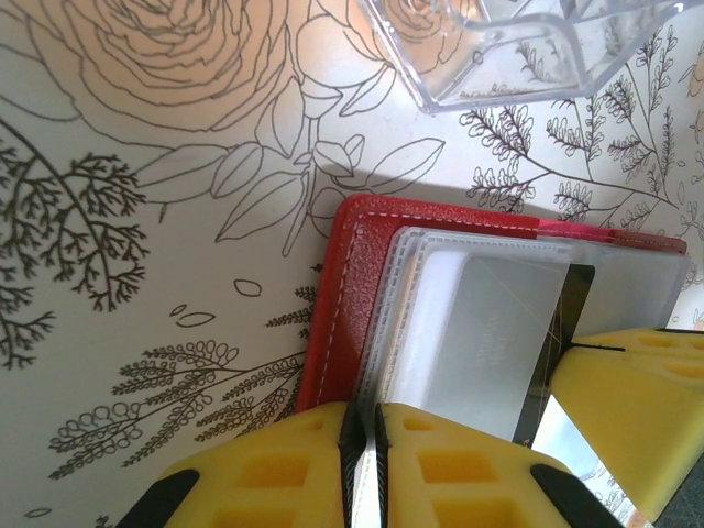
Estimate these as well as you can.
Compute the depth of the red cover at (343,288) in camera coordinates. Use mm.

81

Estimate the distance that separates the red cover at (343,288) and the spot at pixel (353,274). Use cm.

0.3

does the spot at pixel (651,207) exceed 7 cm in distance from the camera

Yes

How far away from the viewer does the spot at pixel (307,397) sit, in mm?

87

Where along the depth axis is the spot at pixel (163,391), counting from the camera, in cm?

7.4

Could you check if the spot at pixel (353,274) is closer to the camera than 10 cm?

Yes

